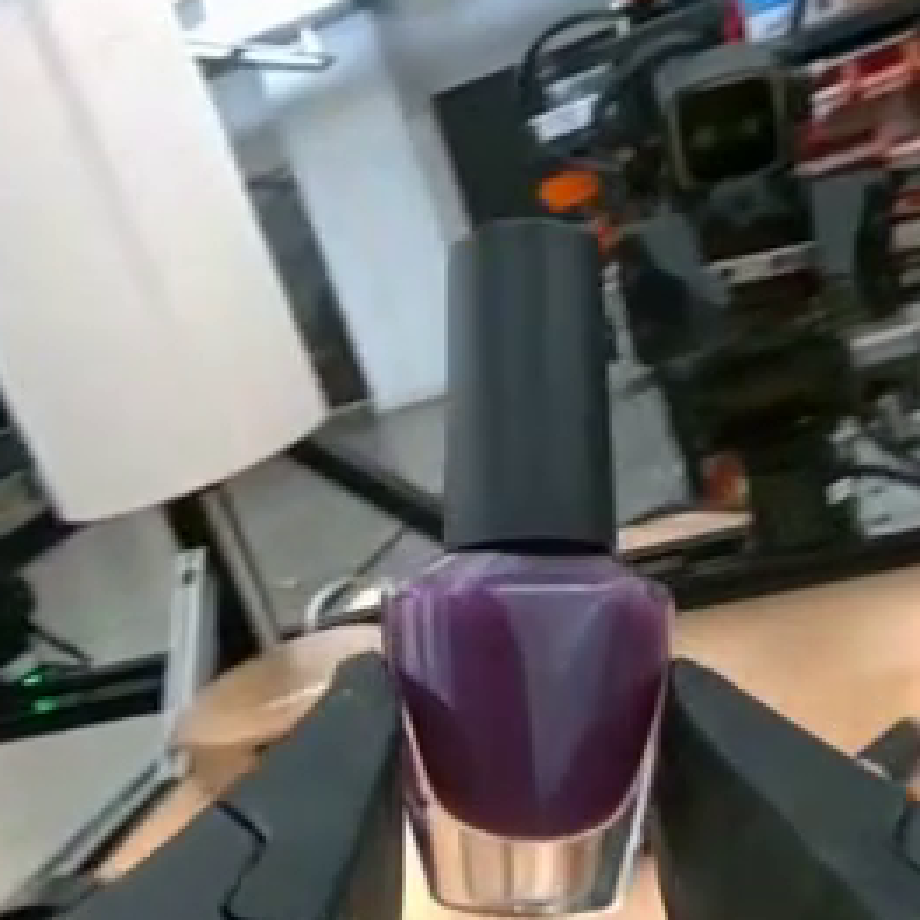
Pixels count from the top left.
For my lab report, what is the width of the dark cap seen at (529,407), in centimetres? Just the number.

1.4

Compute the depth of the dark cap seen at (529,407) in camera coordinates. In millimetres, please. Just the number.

97

